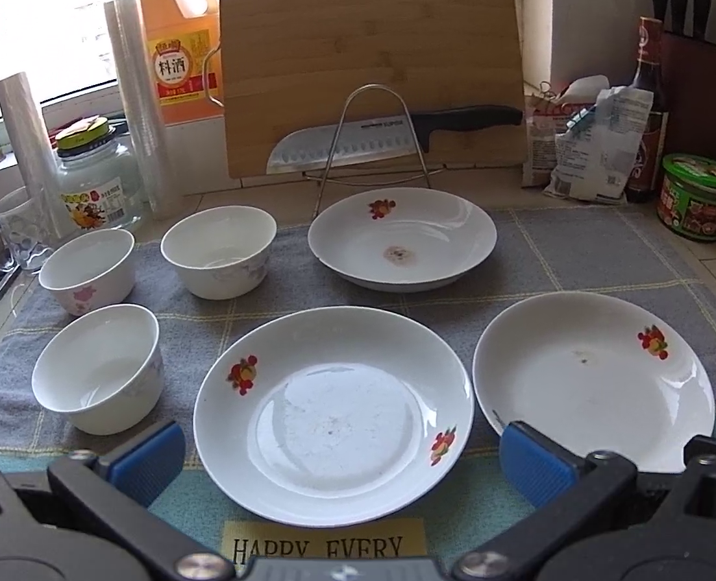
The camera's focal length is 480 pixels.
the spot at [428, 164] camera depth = 54 centimeters.
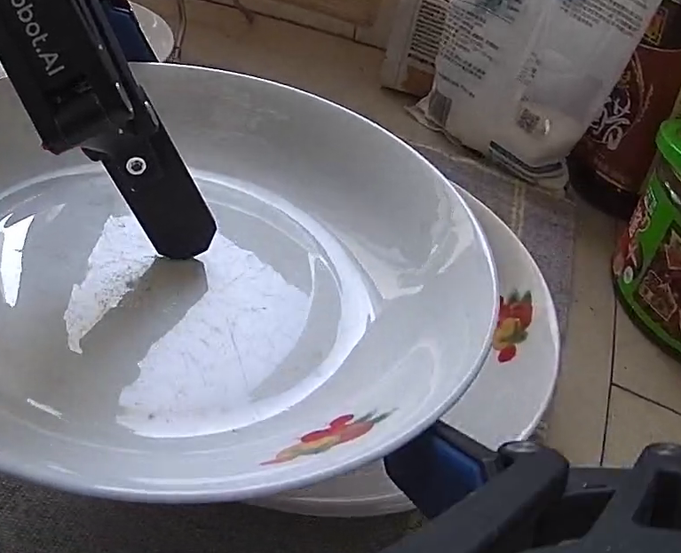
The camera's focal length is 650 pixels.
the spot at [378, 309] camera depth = 17 centimeters.
